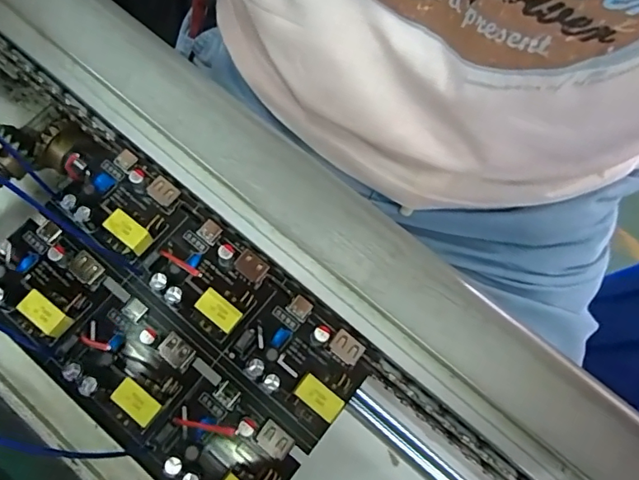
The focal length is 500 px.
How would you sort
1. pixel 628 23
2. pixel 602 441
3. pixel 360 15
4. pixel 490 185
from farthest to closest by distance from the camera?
pixel 490 185, pixel 360 15, pixel 602 441, pixel 628 23

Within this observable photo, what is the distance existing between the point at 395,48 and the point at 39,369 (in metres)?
0.220

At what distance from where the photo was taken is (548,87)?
0.734 ft

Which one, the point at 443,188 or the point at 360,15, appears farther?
the point at 443,188

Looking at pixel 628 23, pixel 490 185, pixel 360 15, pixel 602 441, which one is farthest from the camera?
pixel 490 185

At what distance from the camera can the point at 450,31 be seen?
234 millimetres

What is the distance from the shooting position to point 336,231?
21.4cm

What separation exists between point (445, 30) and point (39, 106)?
0.890 feet

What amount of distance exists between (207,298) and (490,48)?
0.521ft

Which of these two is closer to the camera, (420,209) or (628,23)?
(628,23)

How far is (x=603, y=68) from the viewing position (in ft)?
0.682

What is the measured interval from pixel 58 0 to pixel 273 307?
0.181 metres

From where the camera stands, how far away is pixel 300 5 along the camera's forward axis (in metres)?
0.255

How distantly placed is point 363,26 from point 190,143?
10.9 cm

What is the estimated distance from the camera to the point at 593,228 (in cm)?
39.6

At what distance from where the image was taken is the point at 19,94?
1.088ft

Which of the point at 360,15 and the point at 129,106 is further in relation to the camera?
the point at 360,15

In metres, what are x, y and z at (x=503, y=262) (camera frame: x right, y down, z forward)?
(0.138, 0.017, 0.399)

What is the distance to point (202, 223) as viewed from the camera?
0.220 metres

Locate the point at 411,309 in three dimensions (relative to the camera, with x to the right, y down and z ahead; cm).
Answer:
(3.7, 2.8, 20.8)

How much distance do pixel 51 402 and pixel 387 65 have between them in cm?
22.1

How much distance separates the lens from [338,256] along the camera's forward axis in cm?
21.1

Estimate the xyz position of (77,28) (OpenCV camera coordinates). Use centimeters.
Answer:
(-11.6, -10.1, 22.7)
